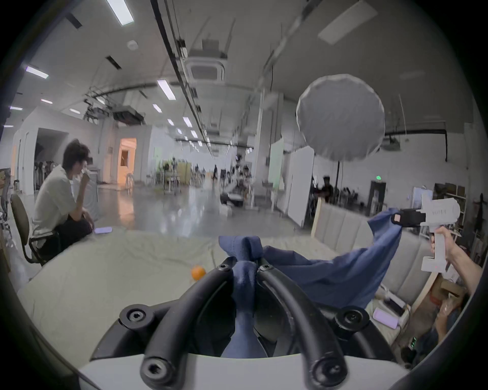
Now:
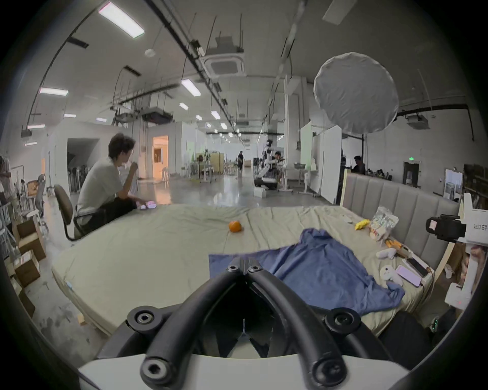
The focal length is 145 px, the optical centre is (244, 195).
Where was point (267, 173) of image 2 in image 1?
[234, 189]
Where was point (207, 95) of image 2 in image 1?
[182, 100]
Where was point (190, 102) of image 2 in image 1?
[164, 105]
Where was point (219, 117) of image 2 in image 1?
[190, 124]
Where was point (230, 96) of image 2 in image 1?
[205, 104]
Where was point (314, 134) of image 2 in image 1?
[285, 152]
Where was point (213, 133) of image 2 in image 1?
[182, 140]
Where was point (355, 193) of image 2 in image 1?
[329, 226]
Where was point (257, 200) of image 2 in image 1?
[222, 219]
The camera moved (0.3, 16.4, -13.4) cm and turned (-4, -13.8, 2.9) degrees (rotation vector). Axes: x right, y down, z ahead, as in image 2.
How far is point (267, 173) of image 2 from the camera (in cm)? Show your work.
In image 1: (234, 189)
Lens distortion: small
Corrected for the turn = (234, 189) rotated by (4, 13.8, -2.9) degrees = (269, 178)
Parallax in y = 178 - 173 = 5 px, too small to triangulate
Depth ≈ 457.1 cm
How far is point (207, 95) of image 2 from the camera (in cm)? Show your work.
In image 1: (182, 100)
Lens distortion: too large to triangulate
Depth ≈ 598.9 cm
